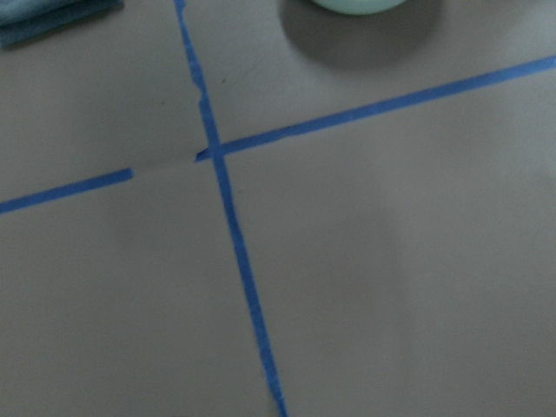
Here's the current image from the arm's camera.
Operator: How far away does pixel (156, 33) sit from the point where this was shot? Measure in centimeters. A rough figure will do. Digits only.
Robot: 34
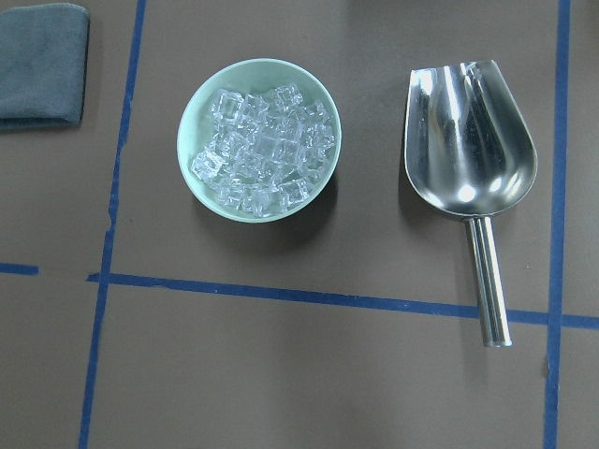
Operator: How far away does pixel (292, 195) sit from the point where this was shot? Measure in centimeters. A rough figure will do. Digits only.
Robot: 35
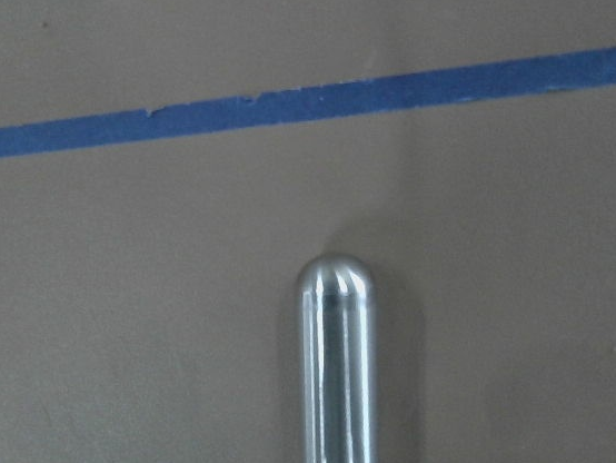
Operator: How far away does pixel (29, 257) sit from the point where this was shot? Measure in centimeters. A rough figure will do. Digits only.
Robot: 18
